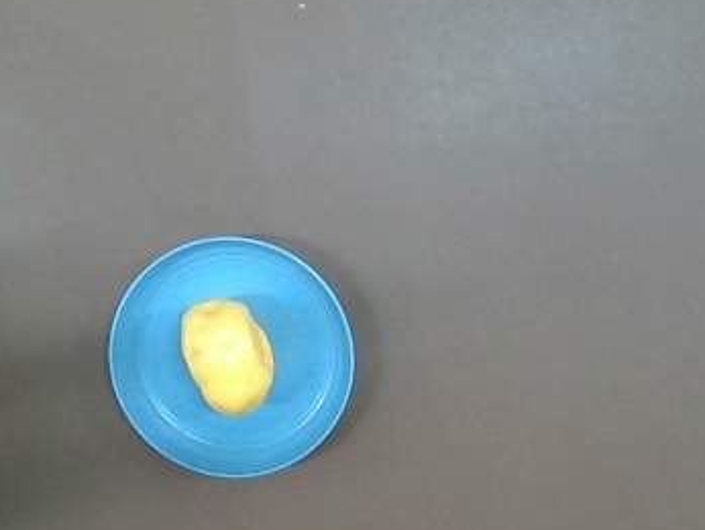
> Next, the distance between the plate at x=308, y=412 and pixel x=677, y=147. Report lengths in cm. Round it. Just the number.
36
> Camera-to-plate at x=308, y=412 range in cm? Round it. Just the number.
64
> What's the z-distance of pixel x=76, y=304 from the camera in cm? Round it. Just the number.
65
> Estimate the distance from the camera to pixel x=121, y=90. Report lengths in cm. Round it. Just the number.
63
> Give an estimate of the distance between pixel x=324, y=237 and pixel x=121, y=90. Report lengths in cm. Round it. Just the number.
20
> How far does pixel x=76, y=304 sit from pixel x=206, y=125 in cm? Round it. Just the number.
18
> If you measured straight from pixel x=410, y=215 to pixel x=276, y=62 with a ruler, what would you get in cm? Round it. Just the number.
16
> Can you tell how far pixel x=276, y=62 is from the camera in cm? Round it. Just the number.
62
